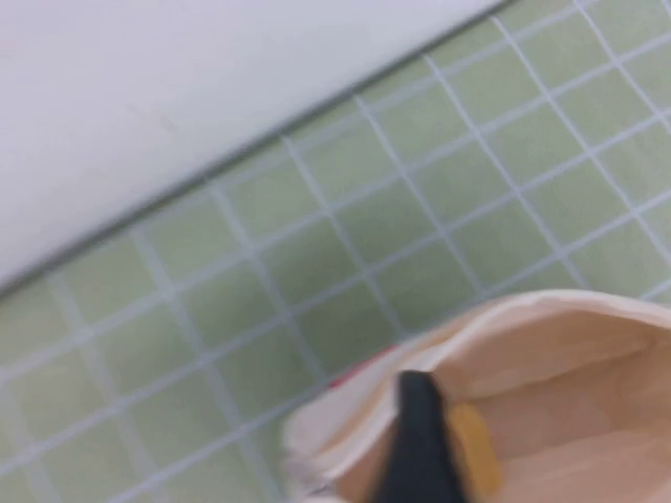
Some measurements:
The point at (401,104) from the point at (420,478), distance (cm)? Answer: 35.0cm.
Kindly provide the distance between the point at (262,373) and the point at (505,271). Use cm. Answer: 15.0cm.
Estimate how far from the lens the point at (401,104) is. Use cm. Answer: 40.3cm.
